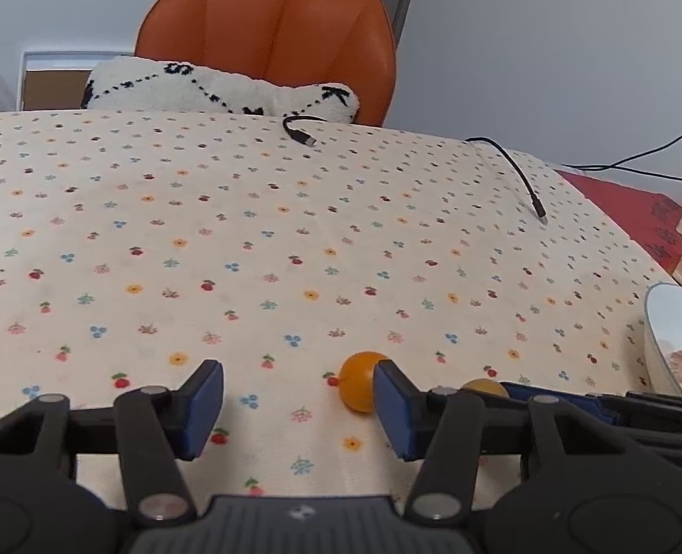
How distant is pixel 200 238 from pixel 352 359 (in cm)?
12.1

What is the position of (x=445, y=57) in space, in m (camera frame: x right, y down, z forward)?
(0.366, -0.732, 1.427)

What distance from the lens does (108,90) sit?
2.128 feet

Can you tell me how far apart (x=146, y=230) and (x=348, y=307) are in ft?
0.395

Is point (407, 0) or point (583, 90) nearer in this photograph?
point (583, 90)

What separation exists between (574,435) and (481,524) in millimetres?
40

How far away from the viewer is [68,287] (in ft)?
0.639

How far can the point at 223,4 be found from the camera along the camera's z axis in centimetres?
73.7

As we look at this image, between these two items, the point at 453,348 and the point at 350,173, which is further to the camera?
the point at 350,173

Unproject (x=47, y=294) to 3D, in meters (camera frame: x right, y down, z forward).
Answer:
(-0.136, 0.009, 0.187)

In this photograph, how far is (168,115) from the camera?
0.390 meters

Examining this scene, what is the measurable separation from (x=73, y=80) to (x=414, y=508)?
1567 mm

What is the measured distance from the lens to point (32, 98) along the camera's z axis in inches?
46.43

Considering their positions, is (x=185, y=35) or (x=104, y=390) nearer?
(x=104, y=390)

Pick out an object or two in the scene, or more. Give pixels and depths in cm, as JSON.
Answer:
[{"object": "orange chair", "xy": [268, 28], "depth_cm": 78.0}, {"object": "worktop", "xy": [117, 230], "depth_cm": 23.9}]

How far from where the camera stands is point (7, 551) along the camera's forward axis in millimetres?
41

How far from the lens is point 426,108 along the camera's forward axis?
1.552 meters

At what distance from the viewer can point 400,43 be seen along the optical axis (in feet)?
5.404
